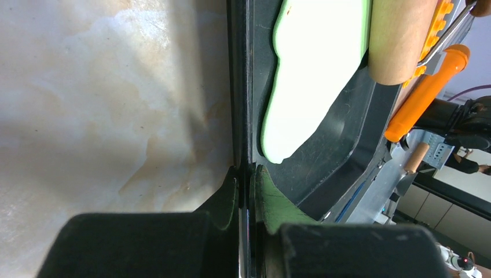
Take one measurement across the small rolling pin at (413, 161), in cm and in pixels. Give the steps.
Physical span ≈ 10.8 cm
Edges: (407, 173), (425, 143)
Span in pixels = √((425 - 407)² + (173 - 143)²) = 35 px
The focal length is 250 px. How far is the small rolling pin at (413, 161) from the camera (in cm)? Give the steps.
Depth = focal length · physical span / span in pixels = 250 · 10.8 / 35 = 77.1 cm
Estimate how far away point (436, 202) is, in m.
3.48
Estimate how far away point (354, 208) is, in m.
0.48
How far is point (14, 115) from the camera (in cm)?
7.2
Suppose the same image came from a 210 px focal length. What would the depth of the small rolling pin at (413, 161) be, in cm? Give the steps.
Depth = focal length · physical span / span in pixels = 210 · 10.8 / 35 = 64.8 cm
